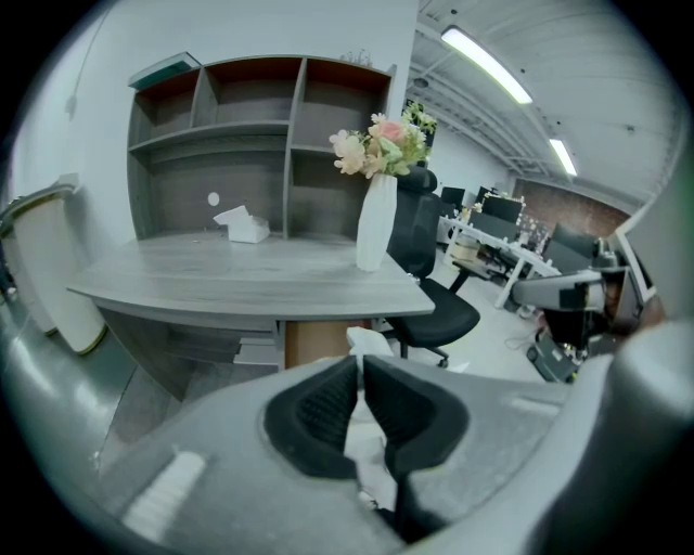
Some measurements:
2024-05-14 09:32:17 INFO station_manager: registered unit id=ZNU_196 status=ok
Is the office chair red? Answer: No, it's black.
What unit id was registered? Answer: ZNU_196
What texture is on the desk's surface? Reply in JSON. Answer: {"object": "desk", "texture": "wood grain"}
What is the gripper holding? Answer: The gripper doesn't appear to be holding anything.
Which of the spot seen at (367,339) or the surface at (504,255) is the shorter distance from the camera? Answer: spot seen at (367,339)
